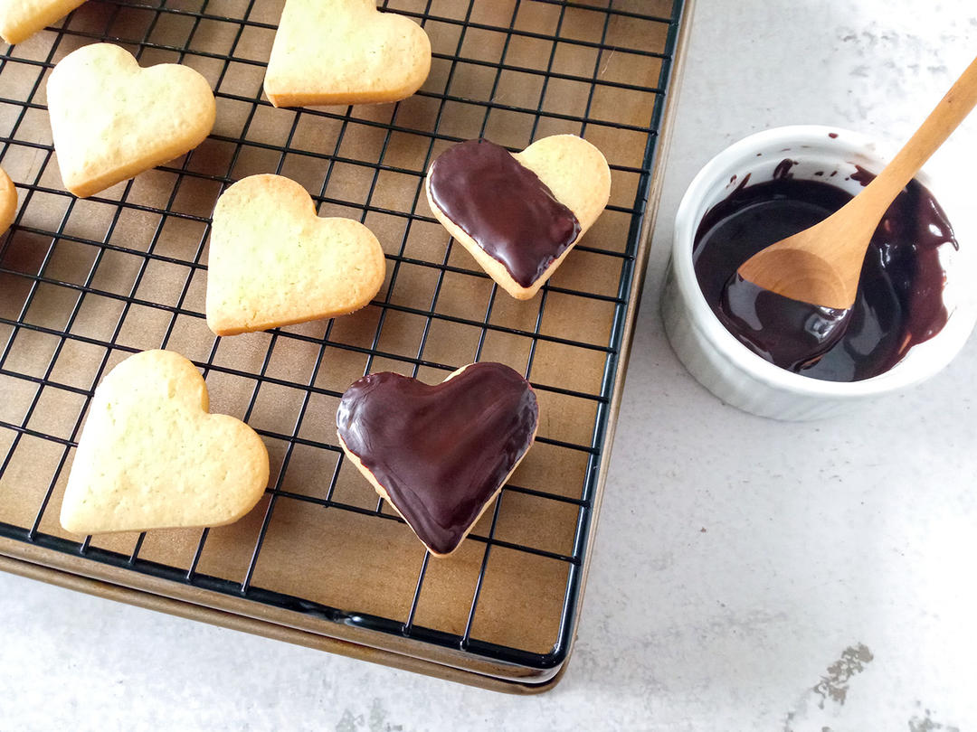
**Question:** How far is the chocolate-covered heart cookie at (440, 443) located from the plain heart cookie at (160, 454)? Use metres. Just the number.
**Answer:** 0.079

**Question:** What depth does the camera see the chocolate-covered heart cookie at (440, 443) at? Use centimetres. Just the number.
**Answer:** 33.8

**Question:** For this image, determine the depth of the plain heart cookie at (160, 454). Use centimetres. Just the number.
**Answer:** 34.6

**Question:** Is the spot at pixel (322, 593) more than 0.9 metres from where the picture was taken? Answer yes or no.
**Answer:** No

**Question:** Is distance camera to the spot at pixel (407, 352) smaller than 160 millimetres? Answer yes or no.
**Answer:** No

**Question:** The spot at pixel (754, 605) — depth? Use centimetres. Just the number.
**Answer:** 38.3

